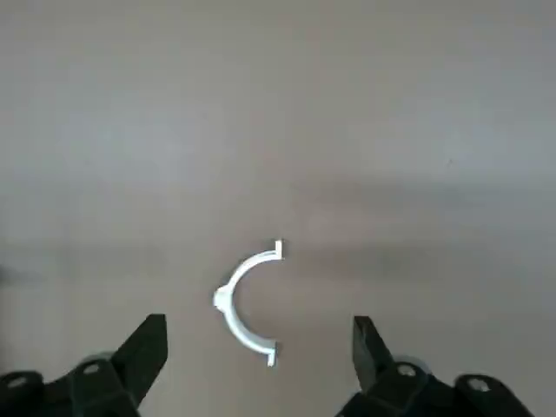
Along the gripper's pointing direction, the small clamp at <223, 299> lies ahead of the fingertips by 227 mm.
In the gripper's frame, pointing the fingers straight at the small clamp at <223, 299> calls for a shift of 61 mm to the left and 79 mm down.
